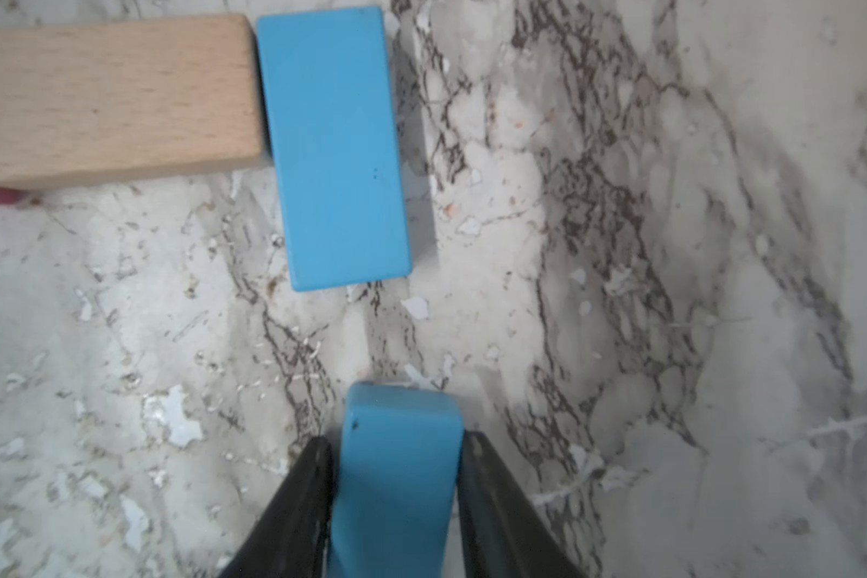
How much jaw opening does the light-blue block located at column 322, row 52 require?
28 mm.
